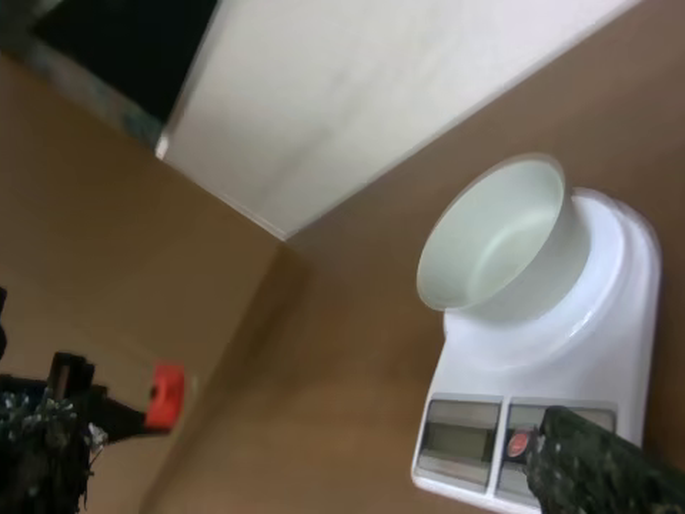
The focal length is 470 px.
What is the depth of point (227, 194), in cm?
114.1
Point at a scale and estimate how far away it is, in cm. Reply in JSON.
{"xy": [547, 320], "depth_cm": 28.2}
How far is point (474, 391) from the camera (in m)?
0.32
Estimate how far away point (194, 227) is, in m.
1.11
